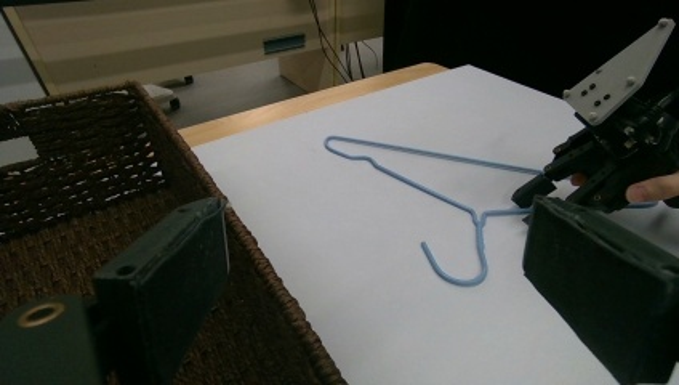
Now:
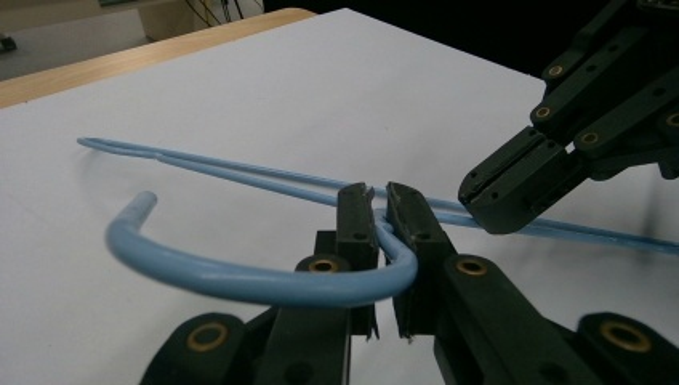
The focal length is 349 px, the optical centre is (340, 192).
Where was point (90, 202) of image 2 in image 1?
[355, 159]
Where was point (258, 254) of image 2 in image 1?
[438, 187]
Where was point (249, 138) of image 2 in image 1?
[422, 139]
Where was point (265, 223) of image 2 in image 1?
[439, 176]
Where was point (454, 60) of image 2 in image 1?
[548, 103]
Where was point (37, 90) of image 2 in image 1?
[297, 108]
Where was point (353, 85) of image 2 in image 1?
[478, 116]
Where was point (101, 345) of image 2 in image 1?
[381, 207]
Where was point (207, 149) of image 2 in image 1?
[401, 142]
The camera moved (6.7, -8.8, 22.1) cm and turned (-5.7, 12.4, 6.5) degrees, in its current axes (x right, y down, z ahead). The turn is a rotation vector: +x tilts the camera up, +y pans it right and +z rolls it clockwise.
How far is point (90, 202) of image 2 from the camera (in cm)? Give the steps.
Same point in image 1: (355, 159)
Lens distortion: small
Corrected for the turn = (355, 159) rotated by (5.7, -12.4, -6.5) degrees = (273, 125)
Parallax in x = 273 - 90 = 183 px
Pixels from centre = 273 - 340 = -67 px
Depth = (focal length * move right - pixels from centre * move ahead) / parallax = (349 * 6.7 - (-67) * 22.1) / 183 = (2338.3 - (-1480.7)) / 183 = 3819 / 183 = 20.9 cm
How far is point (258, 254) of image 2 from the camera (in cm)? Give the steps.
Same point in image 1: (438, 187)
Lens distortion: small
Corrected for the turn = (438, 187) rotated by (5.7, -12.4, -6.5) degrees = (357, 146)
Parallax in y = 146 - 254 = -108 px
Pixels from centre = 146 - 192 = -46 px
Depth = (focal length * move down - pixels from centre * move ahead) / parallax = (349 * (-8.8) - (-46) * 22.1) / (-108) = (-3071.2 - (-1016.6)) / (-108) = -2054.6 / (-108) = 19.0 cm
